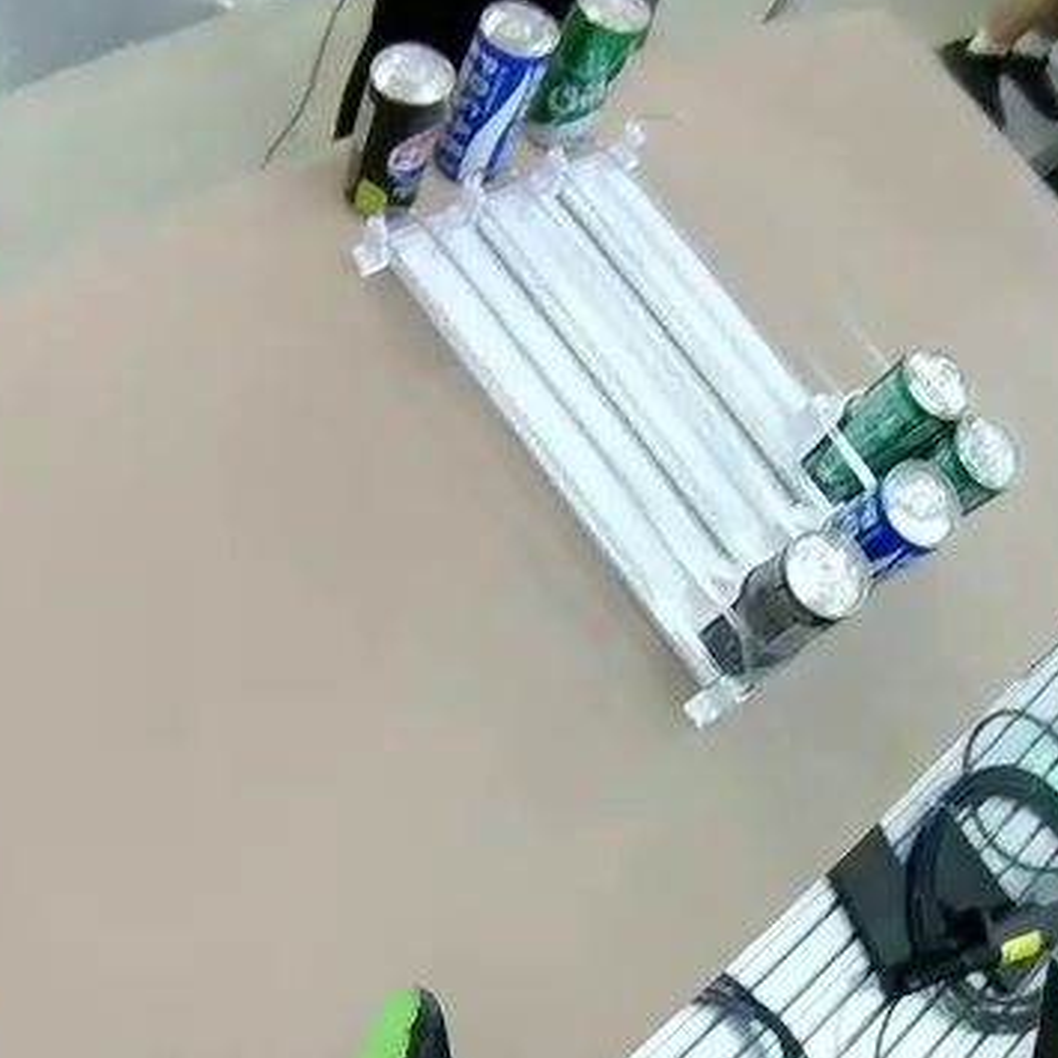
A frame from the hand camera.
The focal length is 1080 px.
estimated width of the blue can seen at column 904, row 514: 6.5 cm
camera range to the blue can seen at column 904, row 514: 58.5 cm
